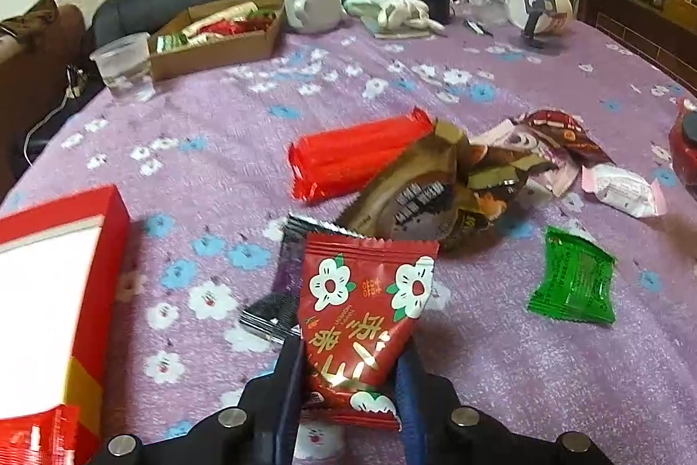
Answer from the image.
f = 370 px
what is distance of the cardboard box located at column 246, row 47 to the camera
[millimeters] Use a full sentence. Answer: From the lens, the cardboard box located at column 246, row 47 is about 393 mm away.
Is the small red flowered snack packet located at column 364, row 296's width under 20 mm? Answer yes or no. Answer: No
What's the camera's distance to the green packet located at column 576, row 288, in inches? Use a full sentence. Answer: The distance from the camera to the green packet located at column 576, row 288 is 5.9 in.
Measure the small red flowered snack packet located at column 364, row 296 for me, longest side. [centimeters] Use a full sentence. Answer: From one end to the other, the small red flowered snack packet located at column 364, row 296 is roughly 5.8 cm.
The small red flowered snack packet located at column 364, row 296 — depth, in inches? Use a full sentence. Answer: In camera coordinates, the small red flowered snack packet located at column 364, row 296 has a depth of 4.5 in.
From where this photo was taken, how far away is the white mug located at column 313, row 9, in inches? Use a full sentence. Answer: The estimated depth of the white mug located at column 313, row 9 from the camera is 17.2 in.
